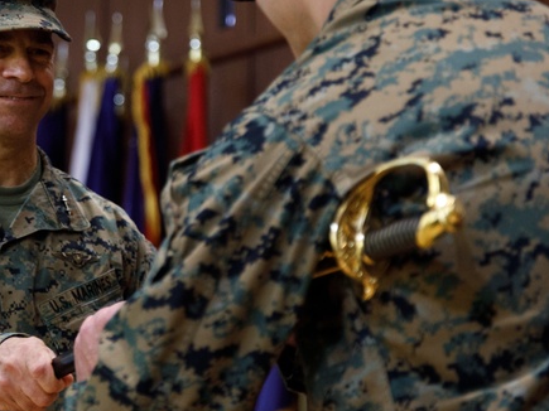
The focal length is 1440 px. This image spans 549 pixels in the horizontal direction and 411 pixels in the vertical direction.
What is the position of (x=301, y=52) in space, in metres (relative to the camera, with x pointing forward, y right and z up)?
(1.75, 0.03, 0.19)

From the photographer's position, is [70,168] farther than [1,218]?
Yes

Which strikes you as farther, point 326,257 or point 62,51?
point 62,51

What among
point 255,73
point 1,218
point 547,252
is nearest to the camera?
point 547,252

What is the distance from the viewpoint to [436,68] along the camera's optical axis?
1517mm

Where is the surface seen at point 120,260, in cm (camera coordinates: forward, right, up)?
(238, -26, -9)

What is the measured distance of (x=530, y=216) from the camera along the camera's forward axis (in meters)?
1.46

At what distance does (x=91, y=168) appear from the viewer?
5.30 meters

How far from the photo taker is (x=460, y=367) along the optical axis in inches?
57.1

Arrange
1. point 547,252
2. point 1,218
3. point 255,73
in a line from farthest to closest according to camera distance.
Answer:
point 255,73 → point 1,218 → point 547,252

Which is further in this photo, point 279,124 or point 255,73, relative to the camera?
point 255,73

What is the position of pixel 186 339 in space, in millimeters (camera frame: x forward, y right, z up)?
(1494, -92, -140)

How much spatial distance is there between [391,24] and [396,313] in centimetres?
32

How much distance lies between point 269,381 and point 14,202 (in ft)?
7.28

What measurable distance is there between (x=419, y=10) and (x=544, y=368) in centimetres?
43

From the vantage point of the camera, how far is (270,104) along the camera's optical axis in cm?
155

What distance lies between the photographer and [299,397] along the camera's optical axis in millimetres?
4625

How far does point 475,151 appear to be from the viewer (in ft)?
4.84

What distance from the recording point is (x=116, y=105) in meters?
5.38

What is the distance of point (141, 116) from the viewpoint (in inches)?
206

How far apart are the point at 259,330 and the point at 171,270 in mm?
114

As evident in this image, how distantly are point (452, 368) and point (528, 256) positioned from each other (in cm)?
14

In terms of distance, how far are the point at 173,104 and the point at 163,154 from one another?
33cm
